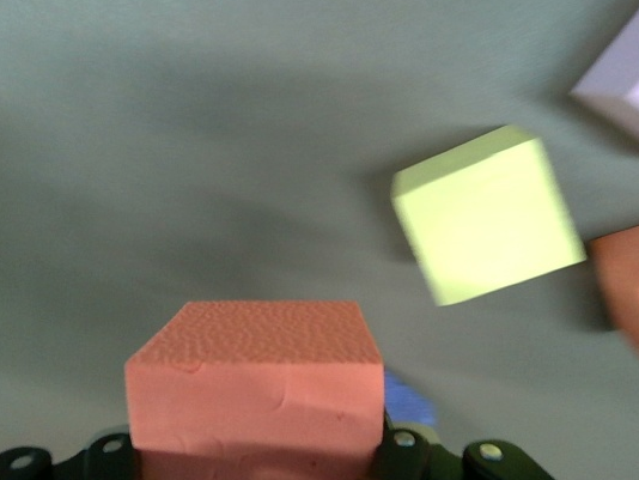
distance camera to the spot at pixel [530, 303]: 27.6 cm
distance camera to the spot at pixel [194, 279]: 30.9 cm
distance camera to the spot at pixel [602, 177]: 24.8 cm
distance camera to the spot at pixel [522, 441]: 30.7 cm
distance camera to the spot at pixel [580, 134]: 24.2 cm
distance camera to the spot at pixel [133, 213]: 30.1 cm
